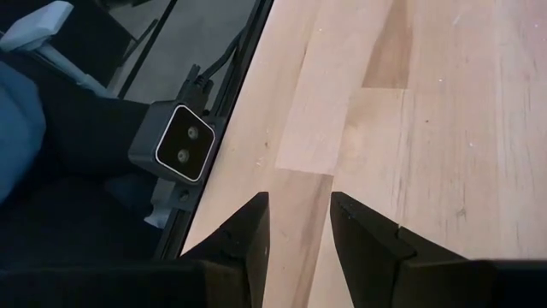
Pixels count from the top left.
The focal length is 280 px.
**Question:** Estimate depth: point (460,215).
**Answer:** It's roughly 0.148 metres from the lens.

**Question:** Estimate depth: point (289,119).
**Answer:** It's roughly 0.211 metres from the lens.

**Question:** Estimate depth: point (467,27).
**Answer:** It's roughly 0.198 metres from the lens.

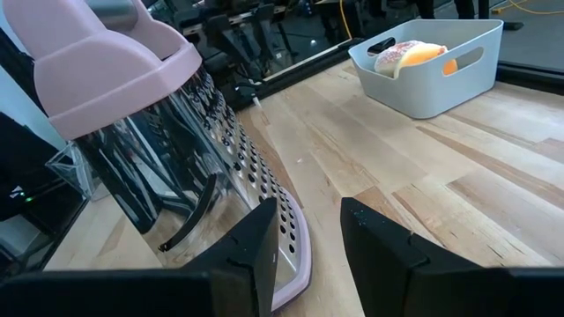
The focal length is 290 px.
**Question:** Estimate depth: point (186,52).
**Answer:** It's roughly 0.182 metres from the lens.

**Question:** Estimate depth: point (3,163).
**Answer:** It's roughly 1.859 metres from the lens.

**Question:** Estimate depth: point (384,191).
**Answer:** It's roughly 0.305 metres from the lens.

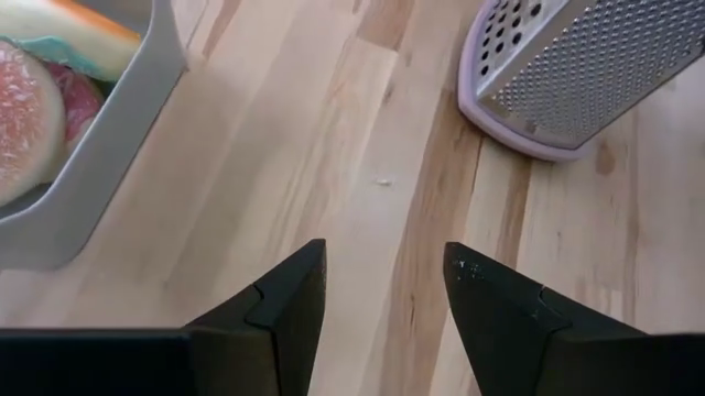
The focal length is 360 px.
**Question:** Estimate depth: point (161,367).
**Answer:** It's roughly 0.035 metres from the lens.

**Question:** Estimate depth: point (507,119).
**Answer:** It's roughly 0.286 metres from the lens.

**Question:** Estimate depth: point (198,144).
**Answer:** It's roughly 0.274 metres from the lens.

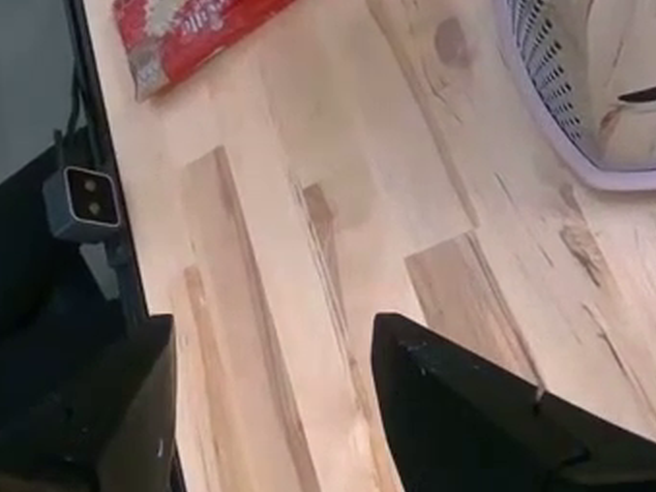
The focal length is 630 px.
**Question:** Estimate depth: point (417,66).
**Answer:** It's roughly 0.363 metres from the lens.

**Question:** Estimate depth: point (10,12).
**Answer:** It's roughly 1.782 metres from the lens.

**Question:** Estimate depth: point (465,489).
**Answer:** It's roughly 0.079 metres from the lens.

